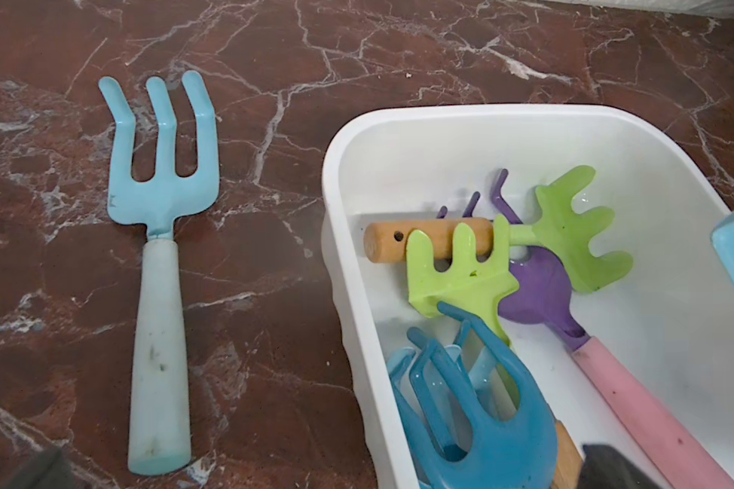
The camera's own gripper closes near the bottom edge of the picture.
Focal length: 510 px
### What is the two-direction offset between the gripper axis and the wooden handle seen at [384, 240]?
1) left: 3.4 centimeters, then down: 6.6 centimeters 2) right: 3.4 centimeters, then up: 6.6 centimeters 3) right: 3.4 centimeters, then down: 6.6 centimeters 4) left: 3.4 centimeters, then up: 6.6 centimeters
3

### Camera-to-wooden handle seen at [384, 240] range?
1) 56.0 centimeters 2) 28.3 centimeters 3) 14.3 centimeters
2

